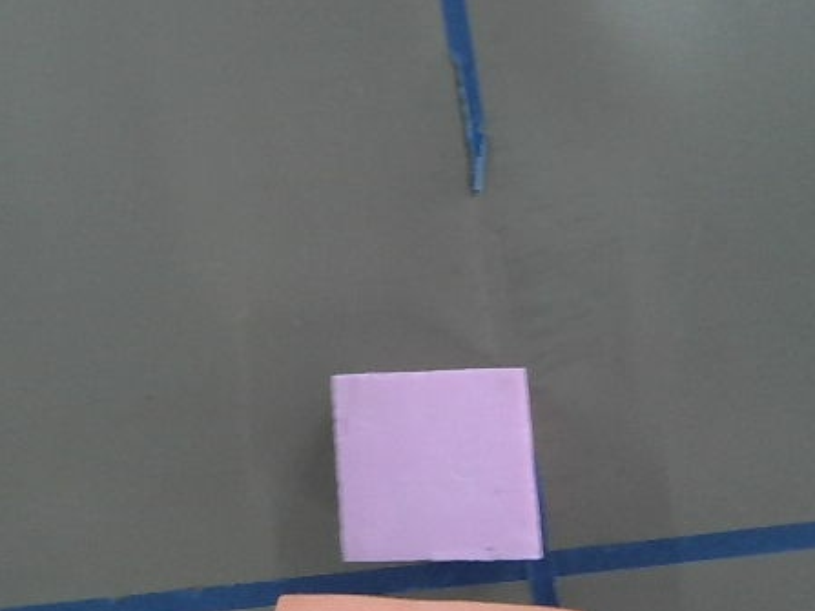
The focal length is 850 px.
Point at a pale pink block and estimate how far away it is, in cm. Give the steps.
Pixel: (436, 456)
Edges: (337, 470), (534, 462)
Size in the image = sqrt((534 - 337)^2 + (470 - 462)^2) = 197 px
Physical size ≈ 6.2 cm
Depth = focal length * physical size / size in the image = 850 * 6.2 / 197 = 26.8 cm
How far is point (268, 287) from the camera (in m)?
0.333
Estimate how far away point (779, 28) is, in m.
0.329
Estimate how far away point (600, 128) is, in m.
0.330
